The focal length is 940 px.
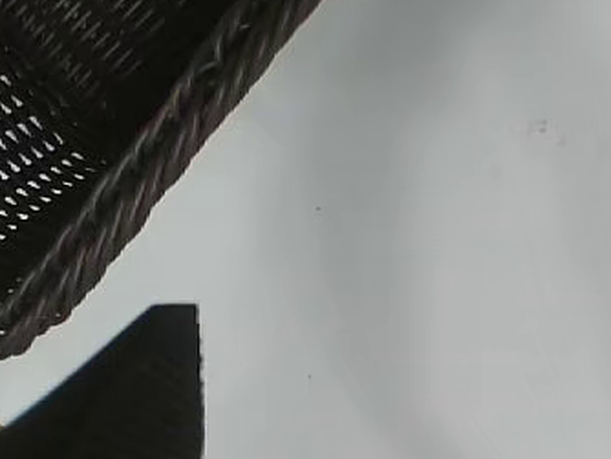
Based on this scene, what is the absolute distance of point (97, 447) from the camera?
0.301 ft

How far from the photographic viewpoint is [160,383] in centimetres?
10.8

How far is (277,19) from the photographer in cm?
22.1

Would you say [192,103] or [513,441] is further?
[513,441]

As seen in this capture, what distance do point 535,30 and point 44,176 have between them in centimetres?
18.5

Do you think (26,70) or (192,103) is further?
(26,70)

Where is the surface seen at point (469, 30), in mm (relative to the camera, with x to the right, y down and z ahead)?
(53, -64, 295)

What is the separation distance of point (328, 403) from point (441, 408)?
0.045 m

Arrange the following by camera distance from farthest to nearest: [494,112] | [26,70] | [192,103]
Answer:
[26,70]
[494,112]
[192,103]

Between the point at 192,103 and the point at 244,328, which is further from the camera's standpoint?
the point at 244,328

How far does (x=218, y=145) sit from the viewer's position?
0.351 meters

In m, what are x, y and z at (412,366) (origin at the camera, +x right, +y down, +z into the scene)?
(0.038, 0.048, 0.337)

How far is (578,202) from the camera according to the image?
29.3cm

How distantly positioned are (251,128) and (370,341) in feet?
0.288

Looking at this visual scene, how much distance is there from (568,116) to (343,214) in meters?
0.089

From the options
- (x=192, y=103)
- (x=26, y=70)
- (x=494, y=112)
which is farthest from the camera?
(x=26, y=70)

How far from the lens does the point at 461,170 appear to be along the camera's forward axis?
309 millimetres

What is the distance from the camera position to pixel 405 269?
0.328 metres

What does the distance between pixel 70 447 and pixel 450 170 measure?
235mm

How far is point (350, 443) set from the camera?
0.358 m

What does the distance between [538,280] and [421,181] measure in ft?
0.167

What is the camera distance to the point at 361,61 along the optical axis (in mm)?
315

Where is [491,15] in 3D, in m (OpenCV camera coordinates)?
(0.059, -0.068, 0.291)
